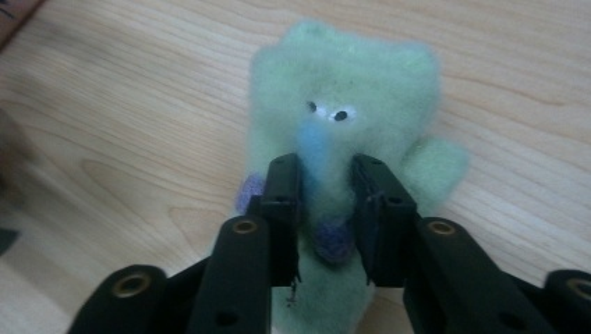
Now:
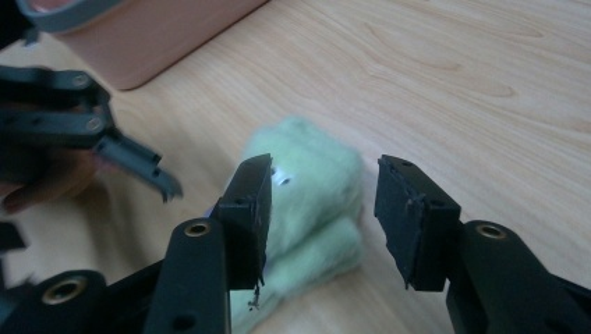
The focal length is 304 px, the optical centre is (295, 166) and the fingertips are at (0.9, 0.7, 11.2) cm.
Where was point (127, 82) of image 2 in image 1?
out of view
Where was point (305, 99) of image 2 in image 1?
[269, 10]
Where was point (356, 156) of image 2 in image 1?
[428, 54]
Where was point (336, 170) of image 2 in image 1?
[414, 81]
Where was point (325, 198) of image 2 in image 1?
[411, 126]
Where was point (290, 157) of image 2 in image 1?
[336, 80]
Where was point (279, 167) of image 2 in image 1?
[322, 100]
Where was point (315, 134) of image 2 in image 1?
[341, 39]
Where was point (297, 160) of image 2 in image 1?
[349, 81]
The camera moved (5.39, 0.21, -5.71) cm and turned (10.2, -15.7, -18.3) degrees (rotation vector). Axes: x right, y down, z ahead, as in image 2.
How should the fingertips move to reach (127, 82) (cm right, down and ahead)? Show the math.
Same point in image 1: out of view, so can't triangulate
Depth ≈ 29.2 cm
Right of the camera = (x - centre x) * depth / focal length = (127 - 295) * 29.2 / 304 = -16.1 cm
Down from the camera = (y - centre y) * depth / focal length = (82 - 166) * 29.2 / 304 = -8.1 cm
From the fingertips = (right, down, depth) - fingertips = (-16.1, -8.1, 29.2) - (0.9, 0.7, 11.2) = (-17.0, -8.8, 18.0) cm
Between the fingers? no
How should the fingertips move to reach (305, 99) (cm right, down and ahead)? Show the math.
Same point in image 1: (269, 10)
Lens distortion: small
Without the rotation = (269, 10) rotated by (-10.2, 15.7, 18.3) degrees = (391, 81)
Disparity in x = 391 - 305 = 86 px
Pixels from centre = 391 - 295 = 96 px
Depth = (focal length * move right - pixels from centre * move ahead) / disparity = (304 * 5.39 - 96 * (-5.71)) / 86 = (1638.56 - (-548.16)) / 86 = 2186.72 / 86 = 25.4 cm
Right of the camera = (x - centre x) * depth / focal length = (305 - 295) * 25.4 / 304 = 0.8 cm
Down from the camera = (y - centre y) * depth / focal length = (99 - 166) * 25.4 / 304 = -5.6 cm
From the fingertips = (right, down, depth) - fingertips = (0.8, -5.6, 25.4) - (0.9, 0.7, 11.2) = (-0.1, -6.3, 14.2) cm
Between the fingers? no
